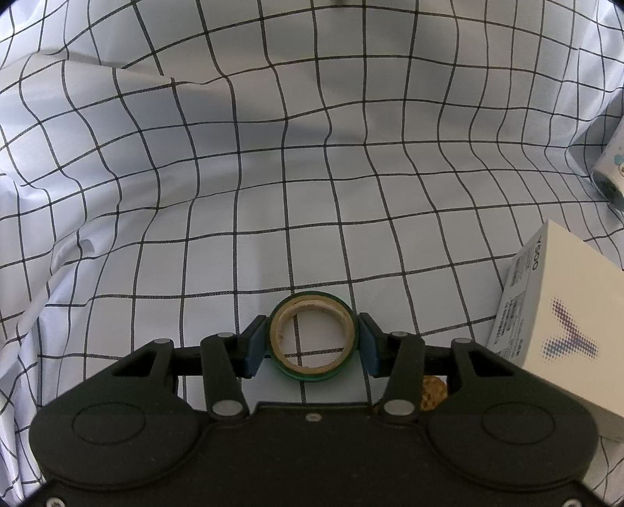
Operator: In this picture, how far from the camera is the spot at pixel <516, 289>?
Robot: ~13.7cm
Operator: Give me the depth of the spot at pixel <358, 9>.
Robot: ~13.5cm
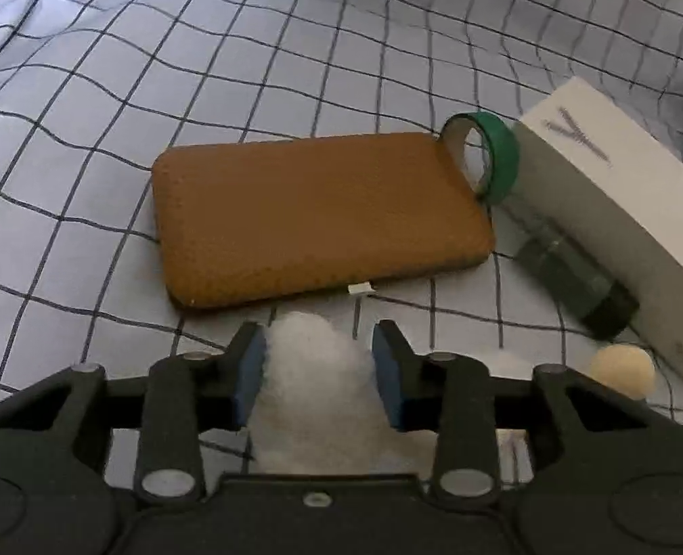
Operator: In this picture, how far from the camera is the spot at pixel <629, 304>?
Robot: ~22.0cm
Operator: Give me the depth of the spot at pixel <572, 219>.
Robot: ~23.3cm
